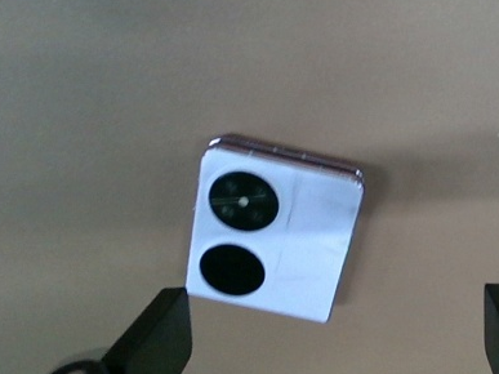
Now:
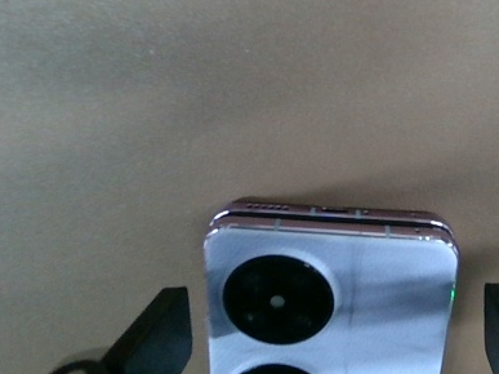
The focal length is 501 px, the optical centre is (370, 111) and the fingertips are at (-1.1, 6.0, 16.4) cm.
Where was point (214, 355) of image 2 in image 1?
[196, 232]
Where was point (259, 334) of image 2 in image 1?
[228, 222]
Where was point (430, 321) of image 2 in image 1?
[339, 232]
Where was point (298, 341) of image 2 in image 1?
[252, 230]
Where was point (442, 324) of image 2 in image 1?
[348, 235]
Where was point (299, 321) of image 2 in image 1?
[255, 218]
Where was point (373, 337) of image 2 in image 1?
[301, 237]
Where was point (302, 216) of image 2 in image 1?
[267, 150]
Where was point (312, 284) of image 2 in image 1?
[266, 195]
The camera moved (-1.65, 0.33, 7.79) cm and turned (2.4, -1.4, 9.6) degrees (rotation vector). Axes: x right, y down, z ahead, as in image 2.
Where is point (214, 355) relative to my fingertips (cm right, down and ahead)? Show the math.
Same point in image 1: (196, 232)
Lens distortion: small
With the camera's turn undone = (196, 232) rotated by (-2.4, 1.4, -9.6) degrees = (232, 280)
Shift in y = 280 - 355 = -75 px
Pixels from centre = 280 - 111 = 169 px
Depth = (focal length × move down - pixels from centre × move ahead) / shift = (501 × 0.33 - 169 × 7.79) / (-75) = (165.33 - 1316.51) / (-75) = -1151.18 / (-75) = 15.3 cm
Right of the camera = (x - centre x) × depth / focal length = (214 - 370) × 15.3 / 501 = -4.8 cm
Down from the camera = (y - centre y) × depth / focal length = (355 - 111) × 15.3 / 501 = 7.5 cm
Offset = (right, down, depth) - fingertips = (-4.8, 7.5, 15.3) - (-1.1, 6.0, 16.4) = (-3.7, 1.5, -1.1) cm
Is that point where the fingertips would close? maybe
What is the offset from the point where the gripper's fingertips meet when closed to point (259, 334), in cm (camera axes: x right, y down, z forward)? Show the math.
Same point in image 1: (228, 222)
Lens distortion: small
With the camera's turn undone = (228, 222) rotated by (-2.4, 1.4, -9.6) degrees = (262, 265)
Shift in y = 265 - 334 = -69 px
Pixels from centre = 265 - 111 = 154 px
Depth = (focal length × move down - pixels from centre × move ahead) / shift = (501 × 0.33 - 154 × 7.79) / (-69) = (165.33 - 1199.66) / (-69) = -1034.33 / (-69) = 15.0 cm
Right of the camera = (x - centre x) × depth / focal length = (259 - 370) × 15.0 / 501 = -3.3 cm
Down from the camera = (y - centre y) × depth / focal length = (334 - 111) × 15.0 / 501 = 6.7 cm
Offset = (right, down, depth) - fingertips = (-3.3, 6.7, 15.0) - (-1.1, 6.0, 16.4) = (-2.2, 0.7, -1.4) cm
Is that point where the fingertips would close? maybe
